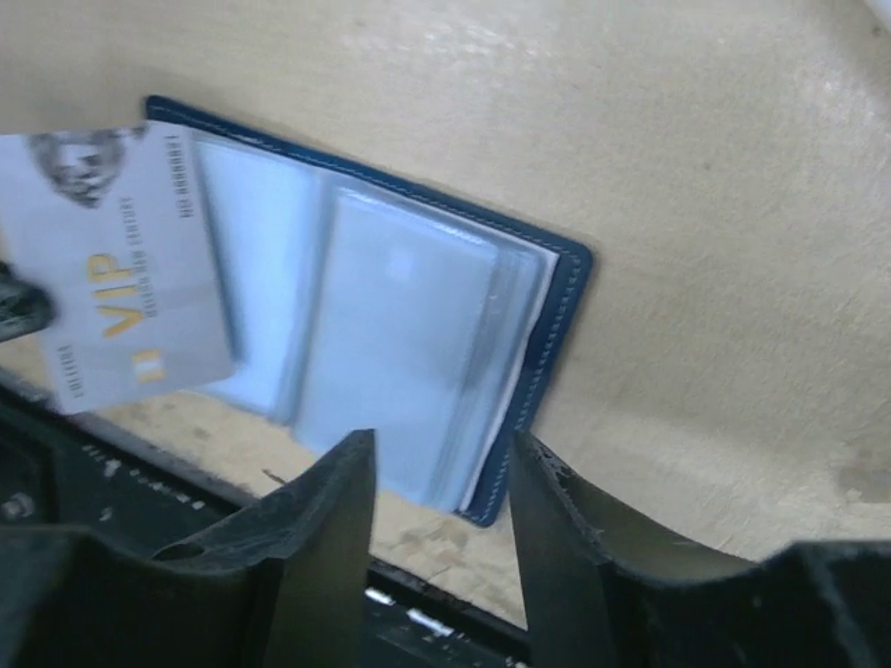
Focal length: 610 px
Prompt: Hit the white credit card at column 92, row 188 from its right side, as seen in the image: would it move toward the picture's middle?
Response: No.

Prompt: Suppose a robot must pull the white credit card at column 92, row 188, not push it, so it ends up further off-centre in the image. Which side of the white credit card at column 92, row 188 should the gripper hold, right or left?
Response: Left.

